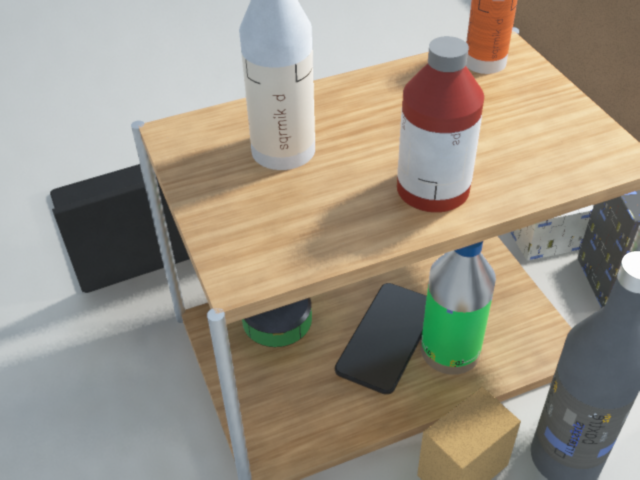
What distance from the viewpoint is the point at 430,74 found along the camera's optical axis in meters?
0.613

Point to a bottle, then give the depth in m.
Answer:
(439, 130), 0.622 m

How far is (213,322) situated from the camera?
0.607 meters

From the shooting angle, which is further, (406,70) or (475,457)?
(406,70)

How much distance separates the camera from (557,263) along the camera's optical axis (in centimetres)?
105.1

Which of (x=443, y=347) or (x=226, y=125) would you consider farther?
(x=443, y=347)

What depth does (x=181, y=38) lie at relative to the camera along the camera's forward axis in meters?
1.463

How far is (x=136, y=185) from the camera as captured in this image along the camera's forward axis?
0.881 m

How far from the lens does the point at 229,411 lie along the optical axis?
695mm

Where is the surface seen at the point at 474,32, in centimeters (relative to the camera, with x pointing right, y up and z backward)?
(15.7, 21.1, -80.6)

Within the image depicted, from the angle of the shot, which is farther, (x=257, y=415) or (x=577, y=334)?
(x=257, y=415)

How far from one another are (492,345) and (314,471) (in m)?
0.261

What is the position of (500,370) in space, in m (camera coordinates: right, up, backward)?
(0.208, -0.150, -0.914)

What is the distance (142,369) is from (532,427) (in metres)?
0.454

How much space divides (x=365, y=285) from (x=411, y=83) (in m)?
0.420

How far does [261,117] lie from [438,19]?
35.49 inches

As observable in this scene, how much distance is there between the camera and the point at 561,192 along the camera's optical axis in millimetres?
699

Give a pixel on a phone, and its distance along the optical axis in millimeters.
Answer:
(384,339), 938 millimeters

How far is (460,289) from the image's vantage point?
2.676ft
